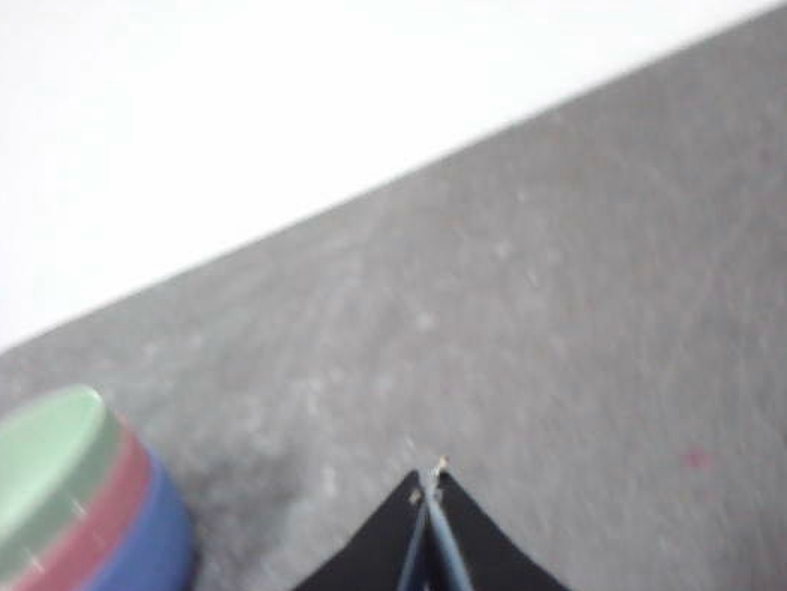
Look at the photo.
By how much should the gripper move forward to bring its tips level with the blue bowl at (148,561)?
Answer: ~15.3 cm.
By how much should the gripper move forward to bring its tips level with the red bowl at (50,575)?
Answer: ~12.0 cm.
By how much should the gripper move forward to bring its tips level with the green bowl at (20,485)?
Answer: ~23.1 cm.
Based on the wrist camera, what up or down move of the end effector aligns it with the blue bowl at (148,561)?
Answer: Down 13.7 cm.
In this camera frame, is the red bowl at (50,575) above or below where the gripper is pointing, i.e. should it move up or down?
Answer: Down.
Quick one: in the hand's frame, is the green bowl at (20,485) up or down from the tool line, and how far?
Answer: Down 14.3 cm.
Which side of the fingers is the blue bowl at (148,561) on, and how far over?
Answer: Left 13.3 cm.
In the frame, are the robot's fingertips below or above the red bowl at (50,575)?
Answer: Above.
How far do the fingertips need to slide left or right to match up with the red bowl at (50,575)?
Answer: Left 16.0 cm.
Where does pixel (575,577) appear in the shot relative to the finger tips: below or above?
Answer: Below.
